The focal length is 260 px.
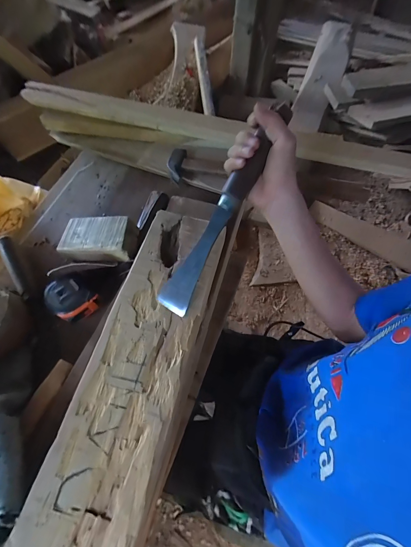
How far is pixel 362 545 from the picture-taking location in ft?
0.514

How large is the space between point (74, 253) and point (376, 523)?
0.428m

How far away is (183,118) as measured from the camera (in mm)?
503

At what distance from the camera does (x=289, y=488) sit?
0.246 metres

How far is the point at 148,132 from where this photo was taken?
0.514m

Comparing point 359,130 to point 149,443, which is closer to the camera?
point 149,443

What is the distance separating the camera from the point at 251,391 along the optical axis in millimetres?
394

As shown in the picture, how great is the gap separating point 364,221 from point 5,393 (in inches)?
60.78

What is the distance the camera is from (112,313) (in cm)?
31.3

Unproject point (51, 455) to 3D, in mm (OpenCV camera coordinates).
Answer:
(-149, 177, 249)

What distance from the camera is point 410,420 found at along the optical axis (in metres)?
0.174

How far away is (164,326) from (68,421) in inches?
5.30

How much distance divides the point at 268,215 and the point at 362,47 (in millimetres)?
2329

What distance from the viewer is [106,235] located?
381 millimetres

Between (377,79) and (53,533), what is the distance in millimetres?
1916

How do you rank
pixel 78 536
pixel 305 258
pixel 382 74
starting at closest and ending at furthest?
pixel 78 536, pixel 305 258, pixel 382 74

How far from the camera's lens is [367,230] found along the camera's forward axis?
1321 mm

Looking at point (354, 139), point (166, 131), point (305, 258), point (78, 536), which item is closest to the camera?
point (78, 536)

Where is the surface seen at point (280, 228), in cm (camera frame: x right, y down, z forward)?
(9.3, -5.6, 32.1)

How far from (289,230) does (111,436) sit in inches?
11.88

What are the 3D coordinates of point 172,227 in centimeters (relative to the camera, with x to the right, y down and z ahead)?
(-4.8, -6.8, 37.7)

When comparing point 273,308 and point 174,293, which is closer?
point 174,293

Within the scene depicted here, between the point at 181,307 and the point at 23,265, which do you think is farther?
the point at 23,265
